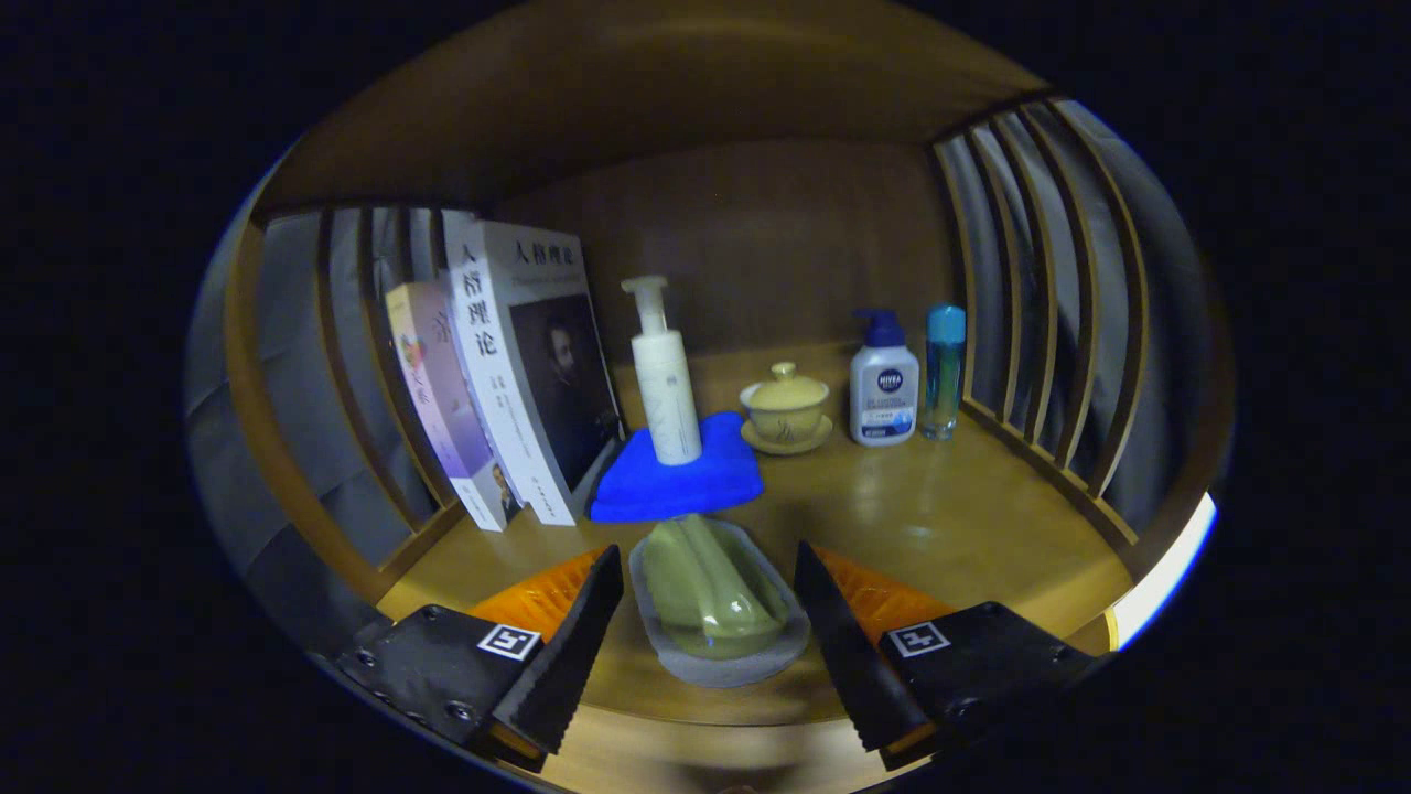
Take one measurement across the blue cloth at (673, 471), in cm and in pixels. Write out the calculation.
True span: about 12.9 cm
Edge pixels: (599, 487), (754, 454)
Span in the image = sqrt((754 - 599)^2 + (487 - 454)^2) = 158 px
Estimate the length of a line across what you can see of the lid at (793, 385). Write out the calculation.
True span: about 6.1 cm
Edge pixels: (760, 385), (827, 385)
Span in the image = 827 - 760 = 67 px
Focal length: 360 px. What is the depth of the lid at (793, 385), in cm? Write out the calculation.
Depth = focal length * true span / span in the image = 360 * 6.1 / 67 = 32.8 cm
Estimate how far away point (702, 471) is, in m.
0.274
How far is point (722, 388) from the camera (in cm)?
39.3
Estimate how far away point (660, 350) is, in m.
0.281
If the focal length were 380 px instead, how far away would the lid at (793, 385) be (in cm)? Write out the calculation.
Depth = focal length * true span / span in the image = 380 * 6.1 / 67 = 34.6 cm
